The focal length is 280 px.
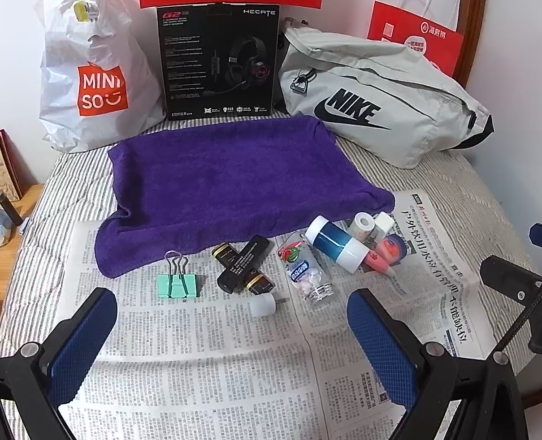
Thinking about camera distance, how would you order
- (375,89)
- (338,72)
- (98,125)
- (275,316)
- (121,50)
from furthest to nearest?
(338,72) > (375,89) > (98,125) > (121,50) > (275,316)

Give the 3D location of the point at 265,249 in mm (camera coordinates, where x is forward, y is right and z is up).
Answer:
(328, -6, -35)

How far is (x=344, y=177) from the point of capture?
403 mm

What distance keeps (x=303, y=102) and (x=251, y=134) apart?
0.134 metres

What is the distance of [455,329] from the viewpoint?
272 millimetres

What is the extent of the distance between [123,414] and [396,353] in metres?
0.242

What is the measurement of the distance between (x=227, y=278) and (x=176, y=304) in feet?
0.205

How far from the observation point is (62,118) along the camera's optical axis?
352 mm

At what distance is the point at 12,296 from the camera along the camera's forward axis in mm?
225

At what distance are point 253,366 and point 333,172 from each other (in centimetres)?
31.0

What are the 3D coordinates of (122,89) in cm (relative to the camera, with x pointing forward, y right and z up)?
(34.4, -22.3, 20.2)

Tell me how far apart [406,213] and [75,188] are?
0.520 m

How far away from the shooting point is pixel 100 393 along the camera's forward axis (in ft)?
0.607

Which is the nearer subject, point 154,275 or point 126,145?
point 154,275

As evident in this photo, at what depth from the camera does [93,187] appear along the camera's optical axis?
362mm

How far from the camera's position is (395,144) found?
44.0 centimetres

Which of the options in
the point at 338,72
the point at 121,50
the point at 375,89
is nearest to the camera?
the point at 121,50

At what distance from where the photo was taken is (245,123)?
443 mm

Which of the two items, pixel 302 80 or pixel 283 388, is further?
pixel 302 80

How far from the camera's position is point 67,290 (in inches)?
9.81

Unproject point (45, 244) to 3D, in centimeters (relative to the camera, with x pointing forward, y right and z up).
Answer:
(28.5, -30.7, -3.7)

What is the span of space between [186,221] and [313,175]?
20.3 centimetres
